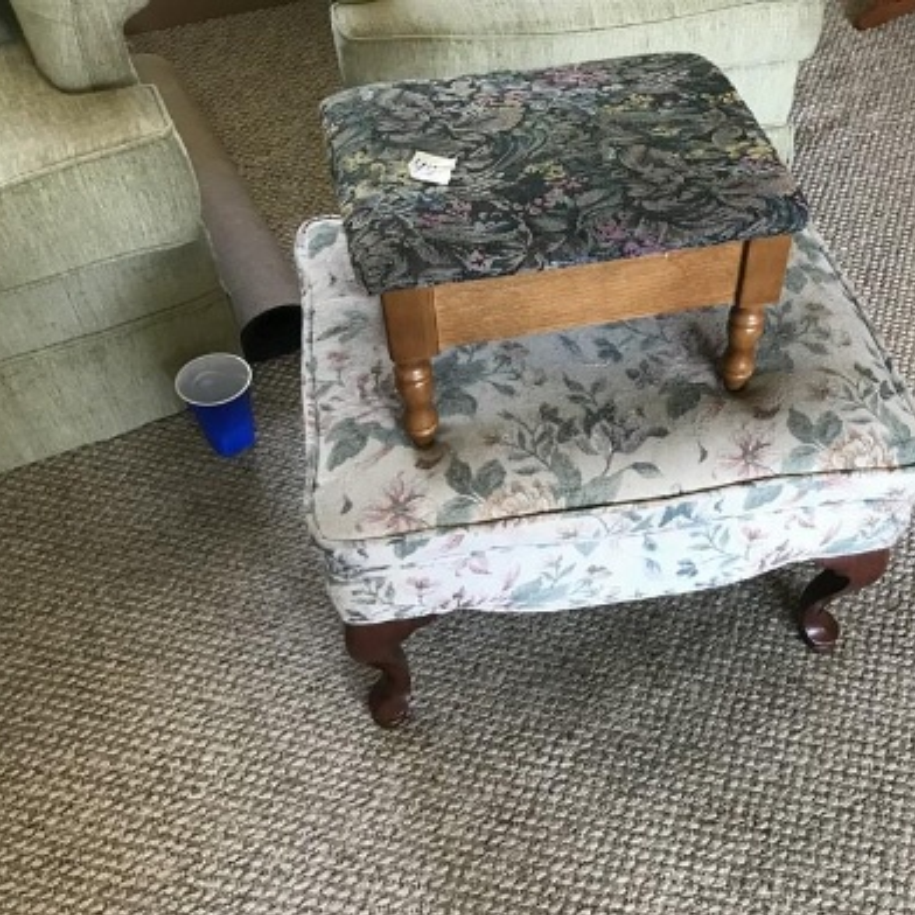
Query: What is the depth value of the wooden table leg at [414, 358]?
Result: 148 centimeters.
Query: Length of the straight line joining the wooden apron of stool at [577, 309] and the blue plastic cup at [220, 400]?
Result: 55 centimeters.
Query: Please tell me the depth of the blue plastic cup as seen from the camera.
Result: 188 centimeters.
